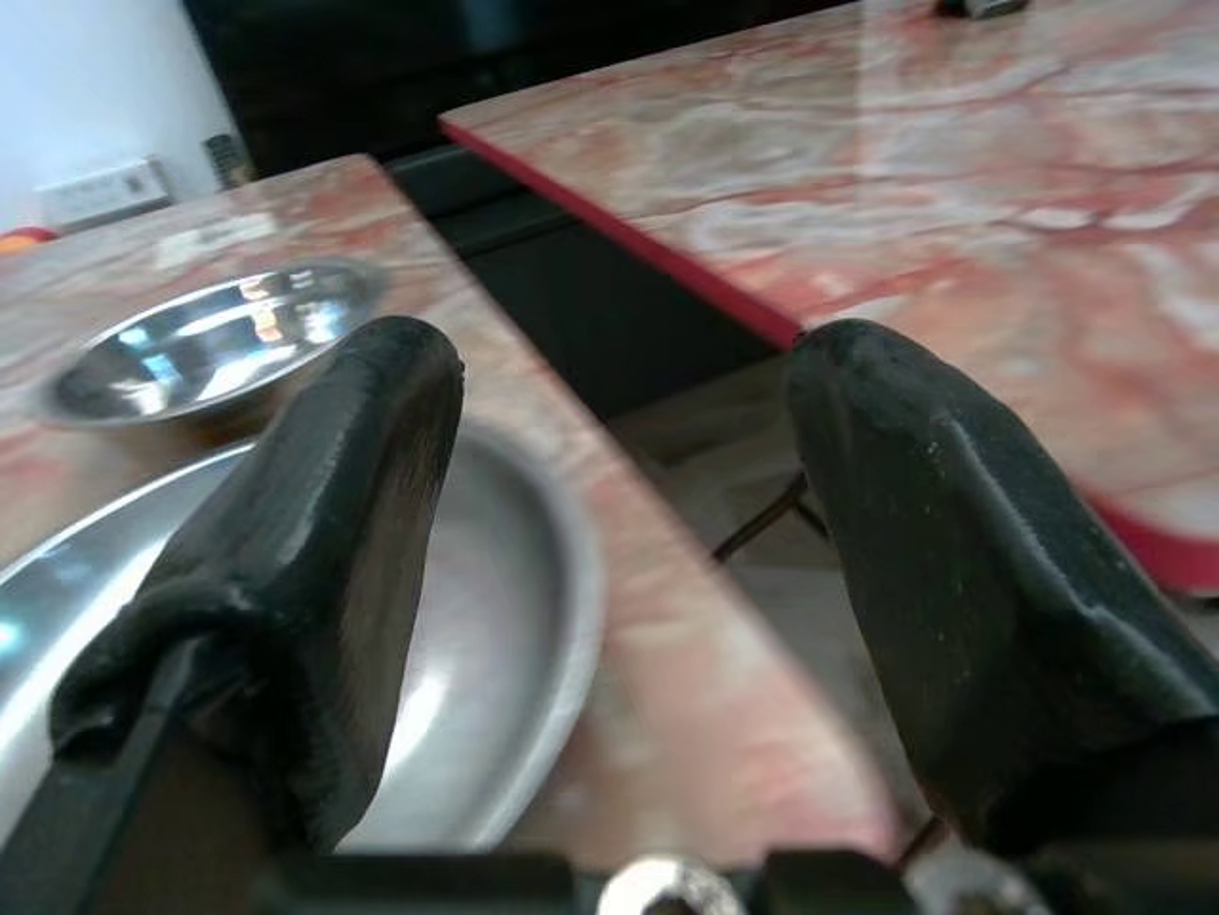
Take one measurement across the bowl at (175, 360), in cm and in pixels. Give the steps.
Real size ≈ 13.1 cm
Endpoints: (40, 397), (371, 308)
Size in the image = √((371 - 40)² + (397 - 308)²) = 343 px
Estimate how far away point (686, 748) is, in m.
0.171
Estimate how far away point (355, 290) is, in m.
0.338
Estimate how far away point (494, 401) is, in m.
0.318
